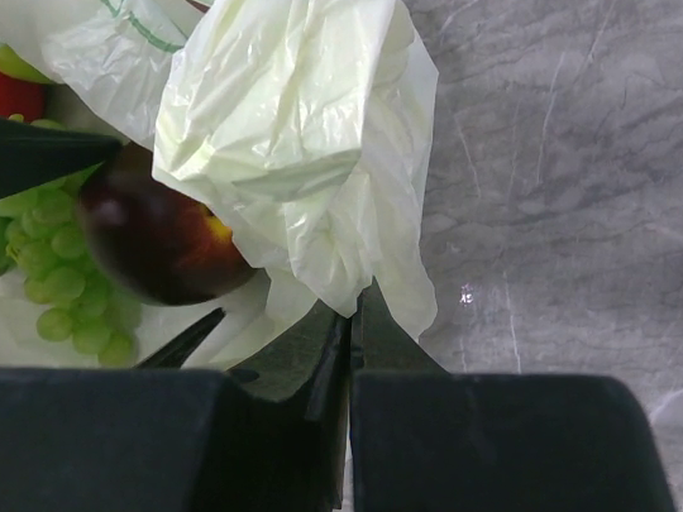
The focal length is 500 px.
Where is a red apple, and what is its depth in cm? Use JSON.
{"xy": [156, 239], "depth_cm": 17.9}
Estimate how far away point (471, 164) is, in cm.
20.3
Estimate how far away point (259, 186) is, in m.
0.115
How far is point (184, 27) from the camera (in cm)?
14.0
